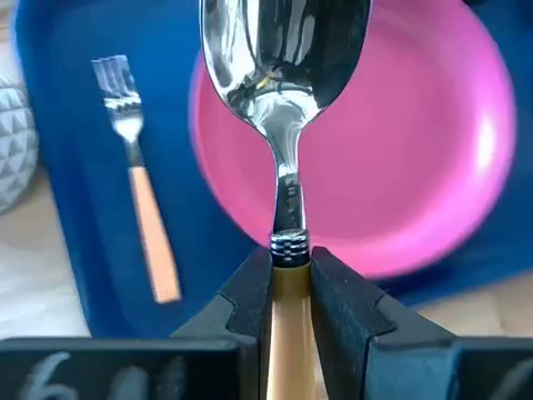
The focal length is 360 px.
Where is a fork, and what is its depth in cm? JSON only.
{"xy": [116, 79], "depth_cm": 30.7}
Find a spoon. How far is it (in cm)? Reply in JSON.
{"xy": [283, 45], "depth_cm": 9.1}
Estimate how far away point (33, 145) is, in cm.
28.0
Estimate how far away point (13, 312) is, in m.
0.294
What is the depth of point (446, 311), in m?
0.316
